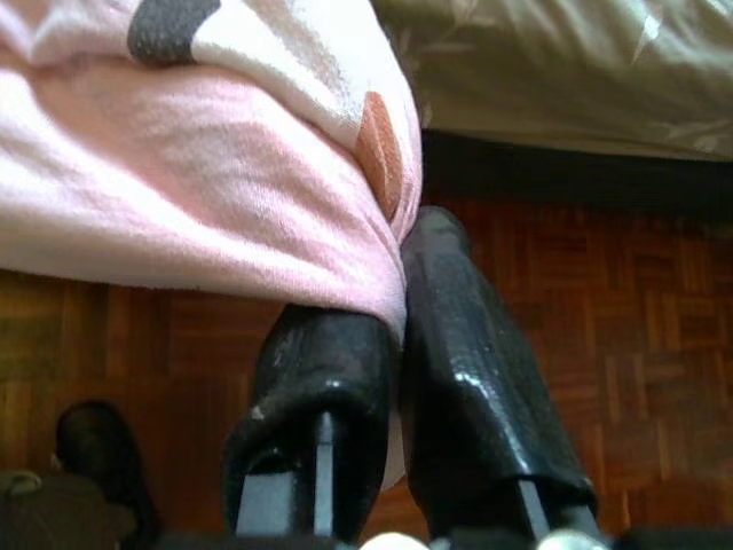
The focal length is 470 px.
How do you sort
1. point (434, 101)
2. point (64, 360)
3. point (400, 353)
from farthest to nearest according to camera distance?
point (64, 360) → point (434, 101) → point (400, 353)

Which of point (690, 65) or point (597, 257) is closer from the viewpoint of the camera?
point (690, 65)

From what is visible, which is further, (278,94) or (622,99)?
(622,99)

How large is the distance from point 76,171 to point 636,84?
607 millimetres

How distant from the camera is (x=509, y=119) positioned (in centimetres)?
54.0

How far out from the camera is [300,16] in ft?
0.225

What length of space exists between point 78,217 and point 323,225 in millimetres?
36

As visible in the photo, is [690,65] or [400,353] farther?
[690,65]

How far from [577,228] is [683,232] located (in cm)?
30.3

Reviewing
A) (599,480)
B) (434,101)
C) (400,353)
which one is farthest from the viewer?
(599,480)

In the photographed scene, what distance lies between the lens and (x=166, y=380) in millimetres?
621

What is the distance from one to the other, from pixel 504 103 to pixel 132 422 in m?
0.613

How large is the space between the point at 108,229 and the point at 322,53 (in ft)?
0.133

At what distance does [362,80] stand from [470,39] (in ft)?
1.359

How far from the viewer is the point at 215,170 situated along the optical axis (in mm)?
64

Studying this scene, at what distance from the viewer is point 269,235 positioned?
0.204 ft

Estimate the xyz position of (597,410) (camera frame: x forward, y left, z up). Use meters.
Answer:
(0.855, -0.445, -0.264)

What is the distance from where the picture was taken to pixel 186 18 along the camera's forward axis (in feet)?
0.223

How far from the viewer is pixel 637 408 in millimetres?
887

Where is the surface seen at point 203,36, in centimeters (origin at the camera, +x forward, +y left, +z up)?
(6.7, 2.4, 3.5)

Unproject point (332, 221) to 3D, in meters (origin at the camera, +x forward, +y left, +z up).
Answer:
(0.063, 0.004, 0.007)

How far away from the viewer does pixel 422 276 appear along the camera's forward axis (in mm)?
66

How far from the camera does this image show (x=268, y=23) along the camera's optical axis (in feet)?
0.226
